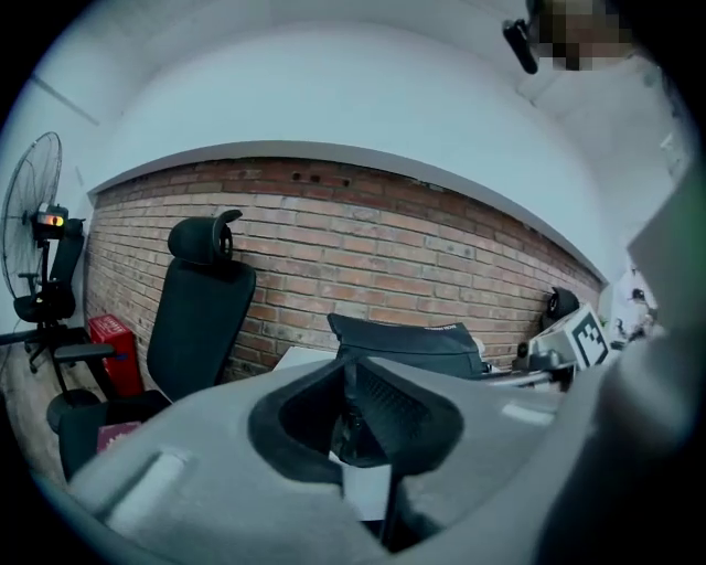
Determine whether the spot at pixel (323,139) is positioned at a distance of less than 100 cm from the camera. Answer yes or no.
Yes
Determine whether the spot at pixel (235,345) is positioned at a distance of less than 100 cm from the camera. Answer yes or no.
Yes
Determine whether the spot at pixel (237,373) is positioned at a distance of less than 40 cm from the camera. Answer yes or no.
No
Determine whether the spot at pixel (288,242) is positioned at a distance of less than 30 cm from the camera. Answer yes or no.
No
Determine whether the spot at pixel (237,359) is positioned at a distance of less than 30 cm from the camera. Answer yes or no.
No
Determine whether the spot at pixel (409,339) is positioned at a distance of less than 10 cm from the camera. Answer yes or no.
No
